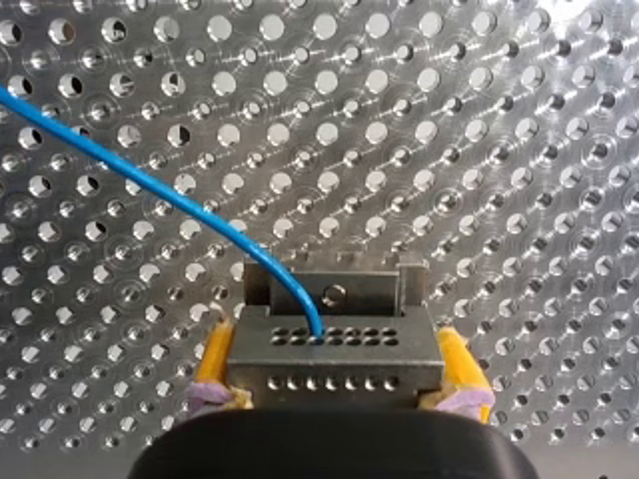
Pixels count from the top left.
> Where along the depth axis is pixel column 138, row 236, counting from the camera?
about 26.1 centimetres
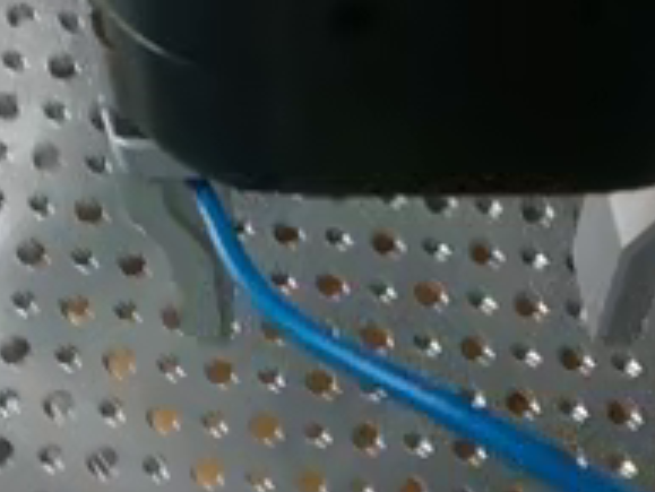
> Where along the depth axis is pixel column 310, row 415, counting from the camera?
about 28.3 centimetres
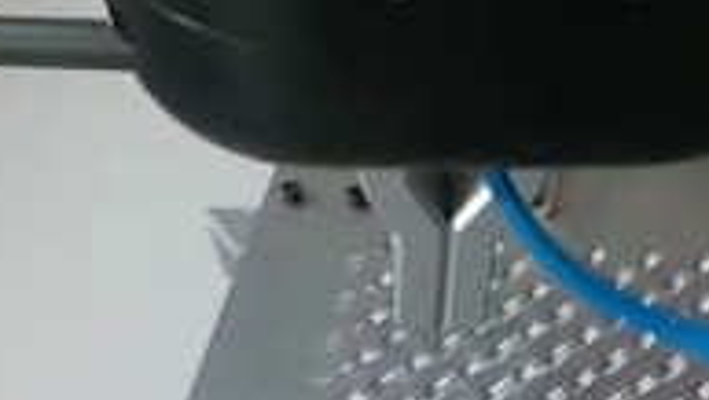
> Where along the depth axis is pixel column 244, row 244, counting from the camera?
about 47.7 centimetres
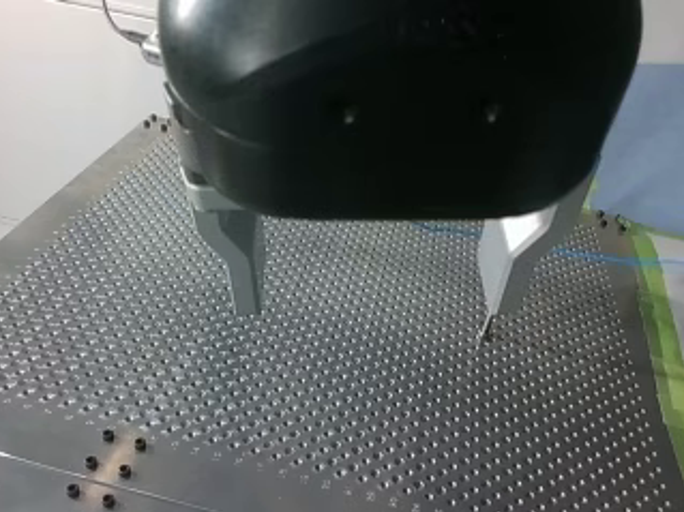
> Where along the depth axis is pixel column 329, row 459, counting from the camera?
about 58.7 centimetres
